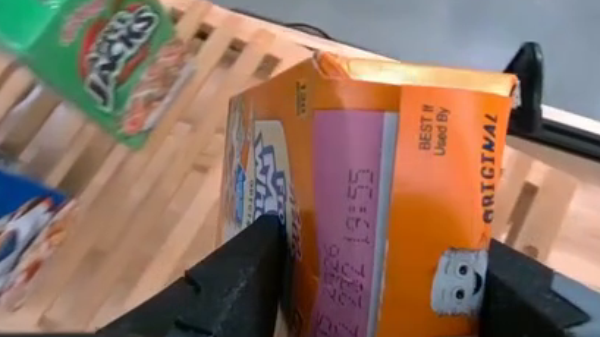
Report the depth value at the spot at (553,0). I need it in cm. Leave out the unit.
147.2
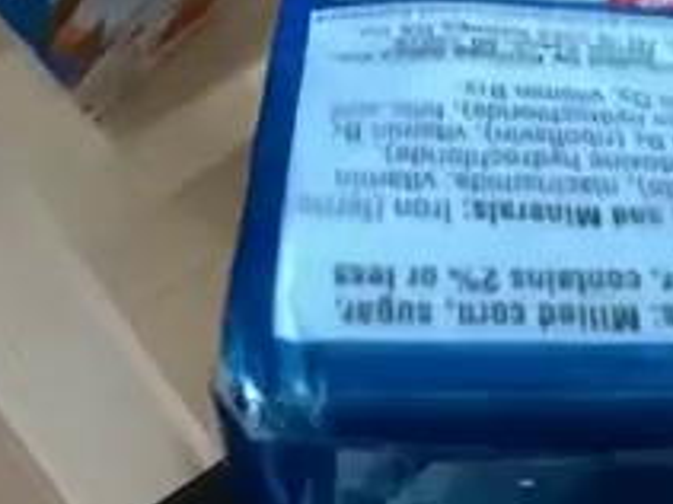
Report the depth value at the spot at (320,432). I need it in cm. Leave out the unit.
6.2
